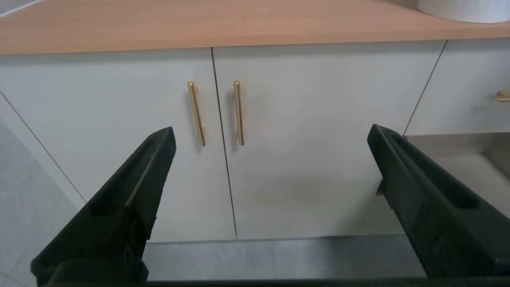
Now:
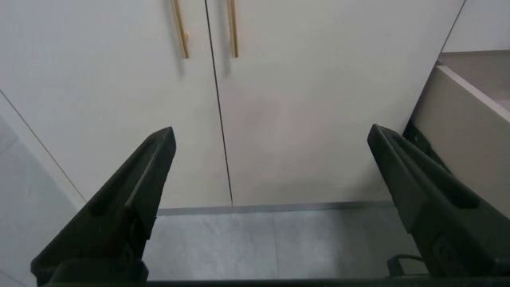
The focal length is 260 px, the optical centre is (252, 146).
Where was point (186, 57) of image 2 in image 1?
[204, 144]
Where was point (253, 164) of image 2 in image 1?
[254, 209]
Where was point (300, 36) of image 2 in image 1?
[292, 126]
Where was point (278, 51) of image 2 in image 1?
[275, 136]
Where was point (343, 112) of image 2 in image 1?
[328, 173]
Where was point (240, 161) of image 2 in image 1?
[244, 207]
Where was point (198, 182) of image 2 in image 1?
[208, 222]
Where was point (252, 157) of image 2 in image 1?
[254, 204]
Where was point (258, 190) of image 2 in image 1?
[259, 227]
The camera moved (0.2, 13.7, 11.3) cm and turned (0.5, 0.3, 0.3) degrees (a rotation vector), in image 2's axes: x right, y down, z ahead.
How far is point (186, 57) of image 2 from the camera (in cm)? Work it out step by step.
Same point in image 1: (204, 144)
Lens distortion: small
With the camera's turn undone = (204, 144) rotated by (-0.5, -0.3, -0.3) degrees = (203, 147)
Shift in y = 147 - 57 = 90 px
Pixels from centre = 147 - 146 = 1 px
Depth = (focal length * move down - pixels from centre * move ahead) / shift = (260 * 13.7 - 1 * 11.3) / 90 = (3562 - 11.3) / 90 = 3550.7 / 90 = 39.5 cm
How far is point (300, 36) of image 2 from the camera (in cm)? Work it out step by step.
Same point in image 1: (292, 126)
Lens distortion: small
With the camera's turn undone = (292, 126) rotated by (-0.5, -0.3, -0.3) degrees = (290, 128)
Shift in y = 128 - 36 = 92 px
Pixels from centre = 128 - 146 = -18 px
Depth = (focal length * move down - pixels from centre * move ahead) / shift = (260 * 13.7 - (-18) * 11.3) / 92 = (3562 - (-203.4)) / 92 = 3765.4 / 92 = 40.9 cm
